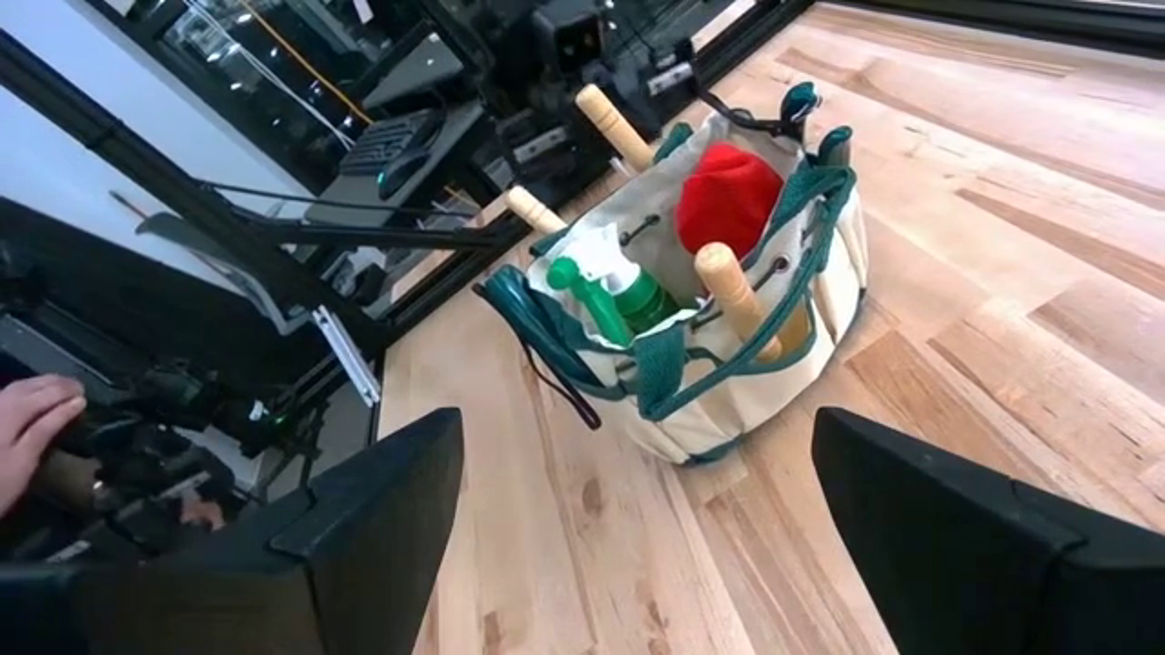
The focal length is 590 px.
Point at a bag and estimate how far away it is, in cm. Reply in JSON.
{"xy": [678, 390], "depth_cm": 29.8}
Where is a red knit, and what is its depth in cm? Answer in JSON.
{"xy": [734, 184], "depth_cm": 30.1}
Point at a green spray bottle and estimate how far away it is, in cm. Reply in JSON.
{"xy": [616, 290], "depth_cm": 35.9}
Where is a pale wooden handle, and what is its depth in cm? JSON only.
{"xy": [523, 202], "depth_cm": 42.3}
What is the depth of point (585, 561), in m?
0.405
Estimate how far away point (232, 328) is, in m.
2.862
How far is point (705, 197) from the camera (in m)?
0.310
